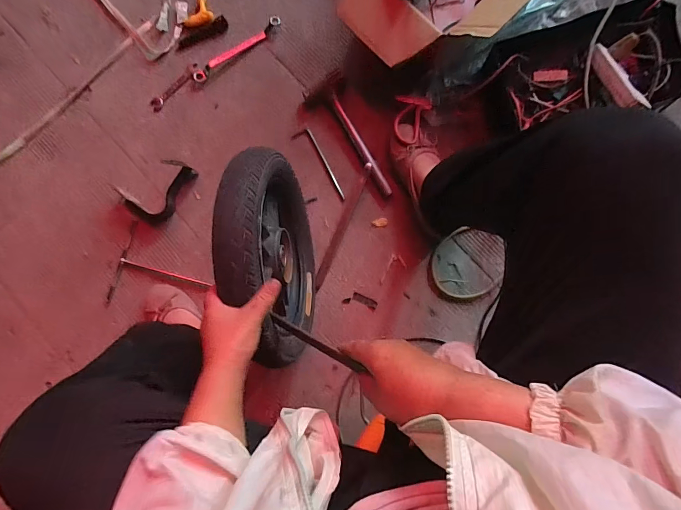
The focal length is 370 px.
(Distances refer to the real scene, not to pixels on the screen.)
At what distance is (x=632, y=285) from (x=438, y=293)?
1.417ft

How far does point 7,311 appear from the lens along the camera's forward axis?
2.673 feet

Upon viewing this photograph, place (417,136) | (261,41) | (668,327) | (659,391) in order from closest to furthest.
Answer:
(659,391), (668,327), (417,136), (261,41)

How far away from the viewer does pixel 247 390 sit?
0.755 meters

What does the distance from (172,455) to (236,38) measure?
84.5cm

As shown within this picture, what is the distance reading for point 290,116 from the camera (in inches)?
31.83

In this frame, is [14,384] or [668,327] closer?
[668,327]

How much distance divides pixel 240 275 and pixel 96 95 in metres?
0.699

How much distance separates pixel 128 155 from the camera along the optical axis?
80.9cm

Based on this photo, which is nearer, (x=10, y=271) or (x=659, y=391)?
(x=659, y=391)

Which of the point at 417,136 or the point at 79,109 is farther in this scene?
the point at 79,109

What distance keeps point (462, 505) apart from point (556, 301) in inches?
10.83

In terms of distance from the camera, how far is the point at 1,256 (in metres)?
0.798

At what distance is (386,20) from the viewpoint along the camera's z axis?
2.288 ft

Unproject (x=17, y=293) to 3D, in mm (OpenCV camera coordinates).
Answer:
(-705, 85, 802)

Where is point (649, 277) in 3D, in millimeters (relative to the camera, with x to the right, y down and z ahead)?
(284, 21, 338)

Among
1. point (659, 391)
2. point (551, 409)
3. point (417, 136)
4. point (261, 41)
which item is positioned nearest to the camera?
point (551, 409)

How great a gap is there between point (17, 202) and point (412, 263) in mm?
877

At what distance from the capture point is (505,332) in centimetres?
42.2

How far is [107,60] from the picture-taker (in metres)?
0.834

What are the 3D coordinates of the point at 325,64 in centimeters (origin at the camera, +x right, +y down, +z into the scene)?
(-3.1, -40.7, 78.5)

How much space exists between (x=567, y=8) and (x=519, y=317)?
2.464ft

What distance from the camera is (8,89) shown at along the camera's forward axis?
0.829m
